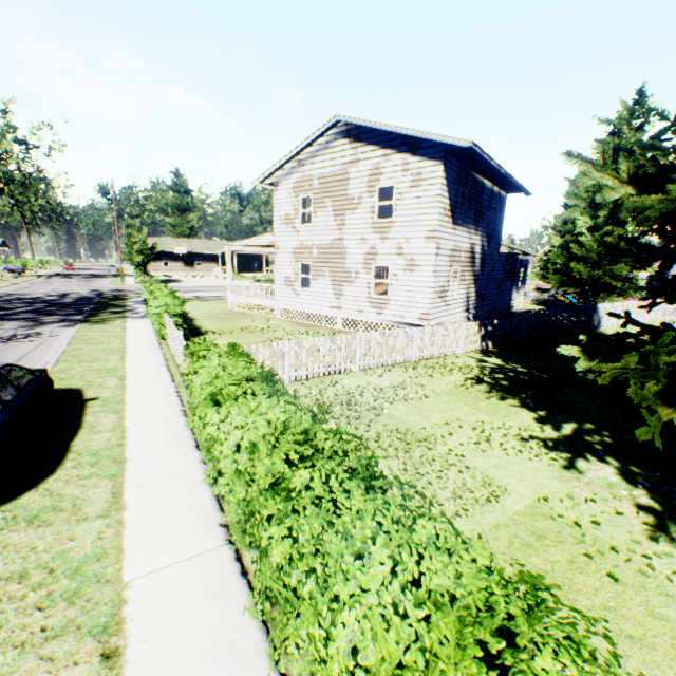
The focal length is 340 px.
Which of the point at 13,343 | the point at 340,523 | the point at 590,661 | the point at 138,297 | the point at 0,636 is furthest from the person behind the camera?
the point at 138,297

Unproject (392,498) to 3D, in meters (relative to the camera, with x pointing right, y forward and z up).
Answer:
(0.43, 2.64, -1.25)

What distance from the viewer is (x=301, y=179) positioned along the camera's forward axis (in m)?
18.2

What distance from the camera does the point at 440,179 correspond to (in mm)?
13664

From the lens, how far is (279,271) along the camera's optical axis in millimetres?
20469

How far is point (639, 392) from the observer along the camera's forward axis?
454cm

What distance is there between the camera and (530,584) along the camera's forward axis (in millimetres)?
1979

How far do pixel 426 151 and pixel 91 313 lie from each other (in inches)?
810

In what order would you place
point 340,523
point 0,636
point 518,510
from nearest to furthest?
point 340,523
point 0,636
point 518,510

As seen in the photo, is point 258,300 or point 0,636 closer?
point 0,636

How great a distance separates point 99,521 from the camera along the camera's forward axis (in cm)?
447

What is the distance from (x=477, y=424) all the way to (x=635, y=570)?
379cm

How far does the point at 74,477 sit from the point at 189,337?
34.9ft

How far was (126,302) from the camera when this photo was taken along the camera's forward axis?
25484 mm

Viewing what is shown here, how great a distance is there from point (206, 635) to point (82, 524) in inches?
97.1

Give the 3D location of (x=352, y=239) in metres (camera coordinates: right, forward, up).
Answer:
(0.71, 16.80, 4.91)

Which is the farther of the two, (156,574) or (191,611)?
(156,574)

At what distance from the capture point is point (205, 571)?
3801mm

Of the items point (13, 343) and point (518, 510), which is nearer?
point (518, 510)

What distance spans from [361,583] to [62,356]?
538 inches

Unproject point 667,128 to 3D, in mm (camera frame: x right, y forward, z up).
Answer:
(4970, 5105, 3167)

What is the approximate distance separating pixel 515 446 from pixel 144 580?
6550mm

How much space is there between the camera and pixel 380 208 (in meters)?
19.4
